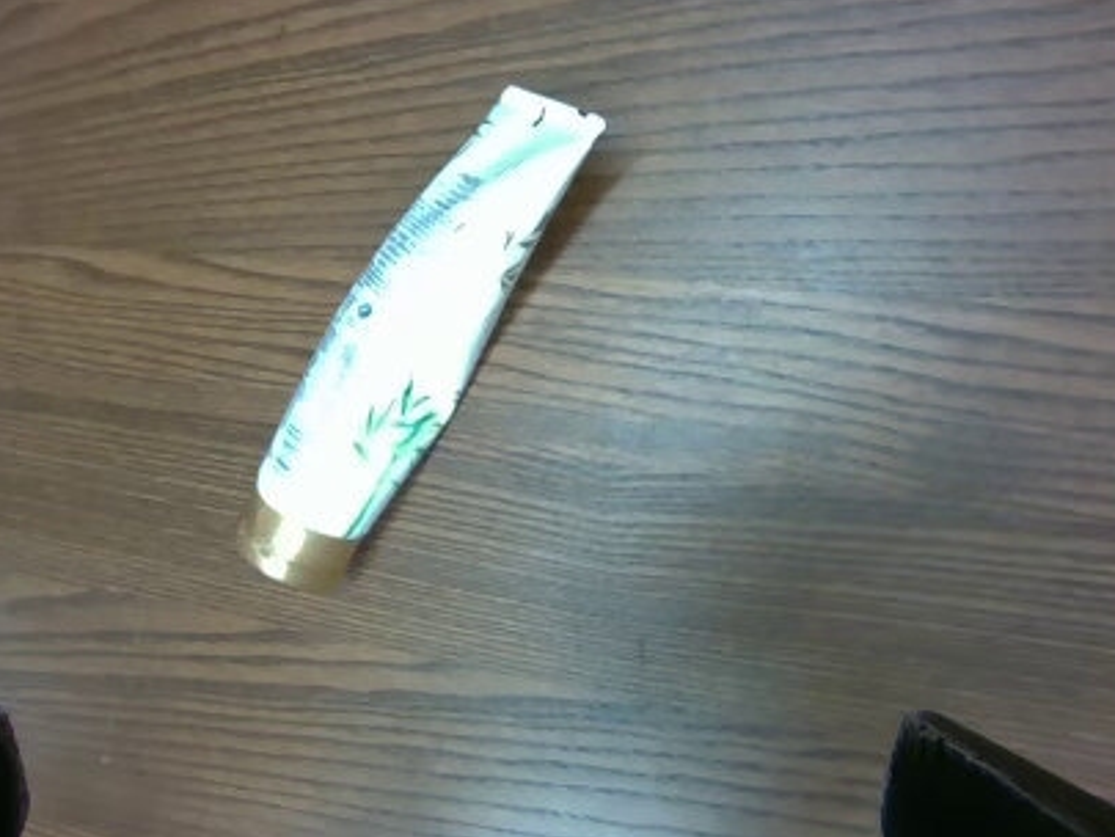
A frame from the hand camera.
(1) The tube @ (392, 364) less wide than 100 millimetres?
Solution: yes
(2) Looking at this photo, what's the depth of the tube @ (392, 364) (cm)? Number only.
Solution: 33.6
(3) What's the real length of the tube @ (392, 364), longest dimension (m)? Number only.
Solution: 0.209
